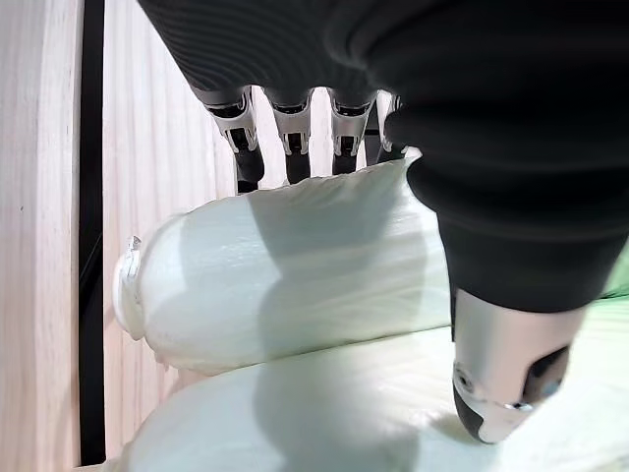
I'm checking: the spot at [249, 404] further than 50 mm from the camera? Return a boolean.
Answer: true
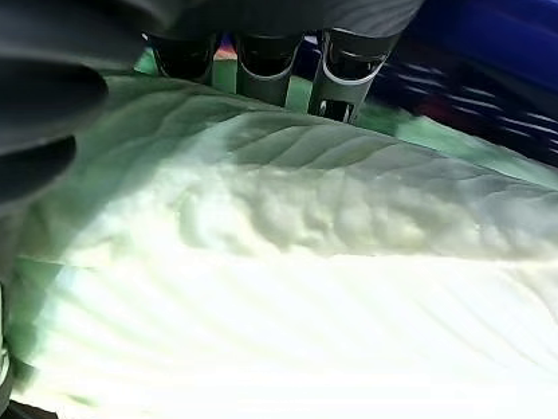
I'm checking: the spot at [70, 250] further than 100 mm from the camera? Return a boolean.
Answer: false
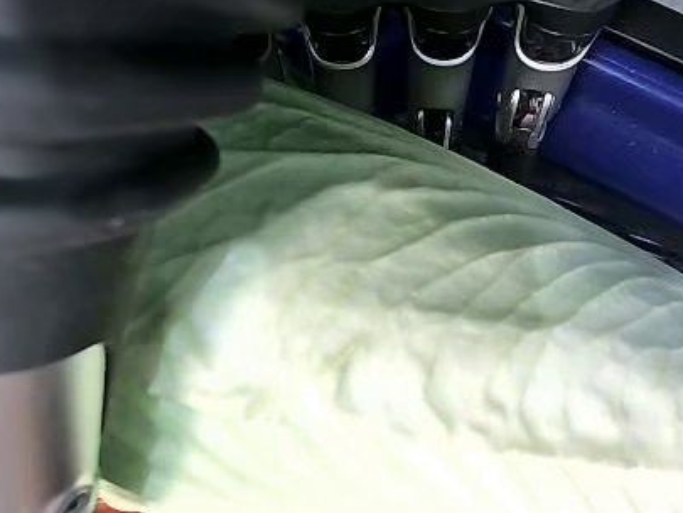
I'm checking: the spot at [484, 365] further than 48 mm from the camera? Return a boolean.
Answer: true
